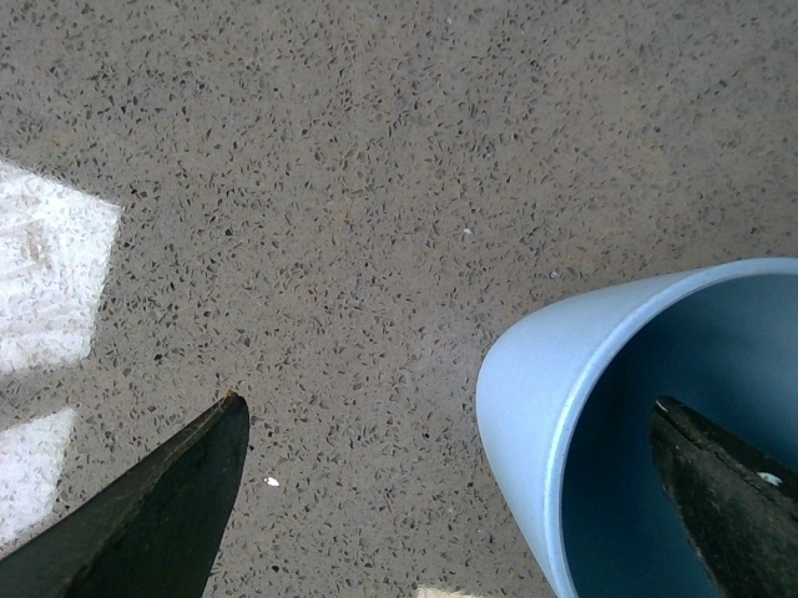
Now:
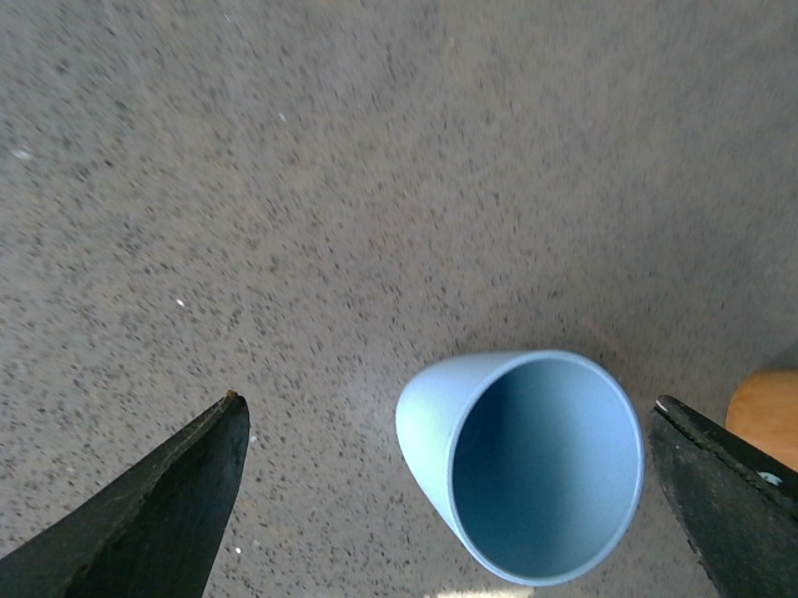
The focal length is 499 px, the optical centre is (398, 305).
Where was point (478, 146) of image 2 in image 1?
out of view
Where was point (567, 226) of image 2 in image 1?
out of view
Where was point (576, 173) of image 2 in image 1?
out of view
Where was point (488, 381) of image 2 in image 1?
moved
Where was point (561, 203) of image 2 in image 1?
out of view
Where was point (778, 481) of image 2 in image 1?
on the gripper
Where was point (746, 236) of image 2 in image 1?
out of view
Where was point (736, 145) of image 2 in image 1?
out of view
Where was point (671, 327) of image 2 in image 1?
out of view
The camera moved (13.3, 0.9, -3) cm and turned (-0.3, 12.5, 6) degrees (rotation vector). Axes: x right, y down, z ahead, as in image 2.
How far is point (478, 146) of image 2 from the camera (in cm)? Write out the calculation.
In image 1: out of view, so can't triangulate
Estimated depth ~ 27.3 cm
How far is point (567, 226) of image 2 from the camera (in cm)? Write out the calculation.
In image 1: out of view, so can't triangulate
Estimated depth ~ 28.6 cm
